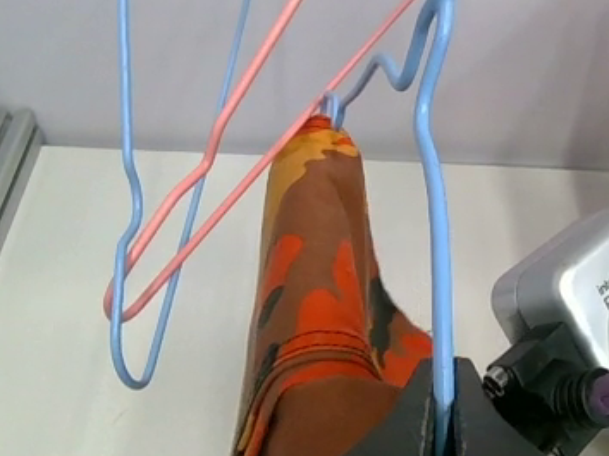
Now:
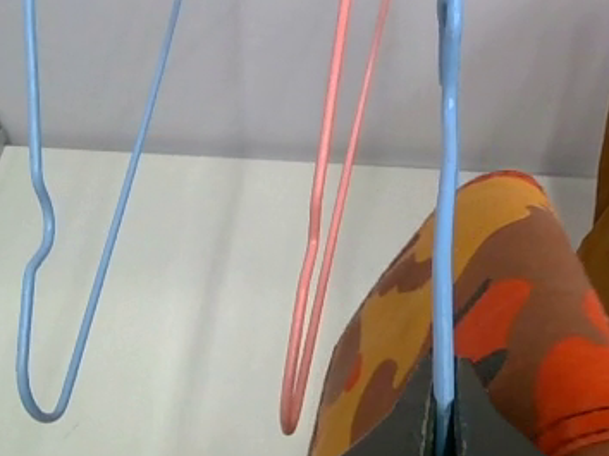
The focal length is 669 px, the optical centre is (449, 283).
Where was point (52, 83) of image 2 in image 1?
[91, 82]
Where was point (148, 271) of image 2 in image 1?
[186, 262]
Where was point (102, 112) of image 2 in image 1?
[138, 110]
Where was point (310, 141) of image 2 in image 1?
hidden
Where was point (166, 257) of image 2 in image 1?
[202, 249]
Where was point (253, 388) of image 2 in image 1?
hidden
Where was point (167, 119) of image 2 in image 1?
[201, 116]
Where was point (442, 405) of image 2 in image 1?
on the gripper
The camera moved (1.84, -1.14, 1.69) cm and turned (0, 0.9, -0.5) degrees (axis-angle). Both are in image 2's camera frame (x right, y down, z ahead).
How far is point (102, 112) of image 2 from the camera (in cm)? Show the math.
Same point in image 1: (138, 110)
Lens distortion: small
Corrected for the turn = (138, 110) rotated by (0, -0.9, 0.5) degrees = (127, 106)
Shift in x = 127 - 102 = 25 px
Pixels from centre = 127 - 449 = -322 px
Depth = (focal length * move right - pixels from centre * move ahead) / shift = (669 * 1.84 - (-322) * 1.69) / 25 = (1230.96 - (-544.18)) / 25 = 1775.14 / 25 = 71.0 cm
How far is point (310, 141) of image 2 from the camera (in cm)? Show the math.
Same point in image 1: hidden, so can't triangulate
Depth by eye ≈ 74.4 cm
